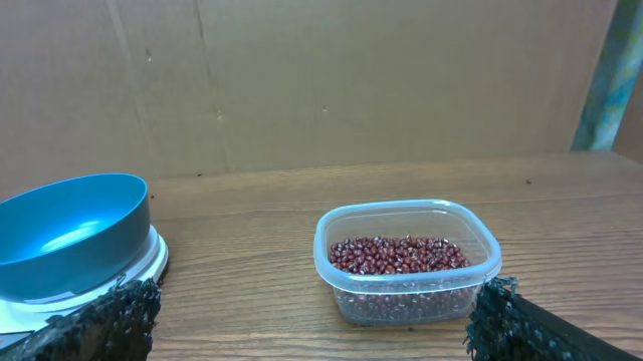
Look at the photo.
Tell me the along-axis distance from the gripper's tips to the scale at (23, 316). 15.0 cm
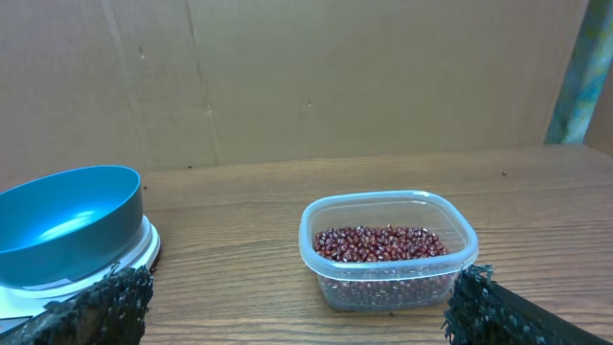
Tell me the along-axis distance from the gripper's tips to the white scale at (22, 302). 15.0 cm
